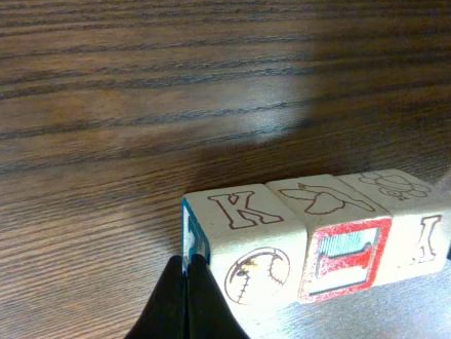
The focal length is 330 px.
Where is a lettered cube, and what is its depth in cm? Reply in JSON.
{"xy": [425, 210], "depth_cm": 10.8}
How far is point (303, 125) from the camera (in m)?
0.123
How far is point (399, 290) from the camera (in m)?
0.191
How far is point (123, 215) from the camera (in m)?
0.109
